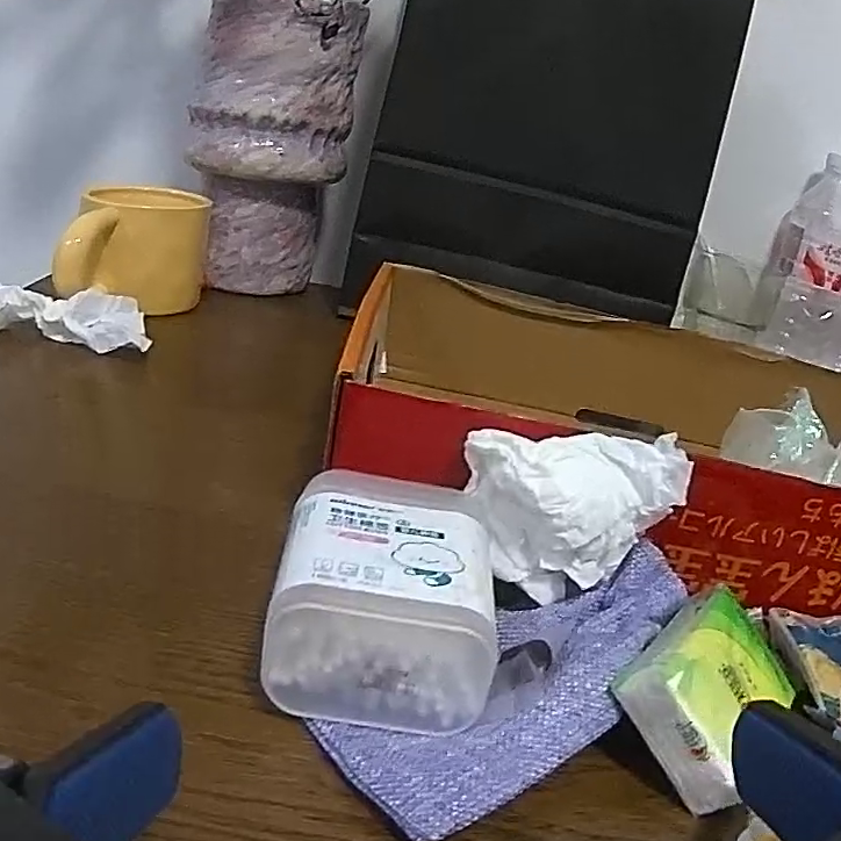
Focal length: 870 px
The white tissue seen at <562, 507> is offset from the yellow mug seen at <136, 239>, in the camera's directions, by 9.7 in to the right, 6.8 in down and 10.1 in back.
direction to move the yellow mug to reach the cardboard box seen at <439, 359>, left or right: right
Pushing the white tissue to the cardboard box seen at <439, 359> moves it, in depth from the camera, farther
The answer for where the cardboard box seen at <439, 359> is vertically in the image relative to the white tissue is up.
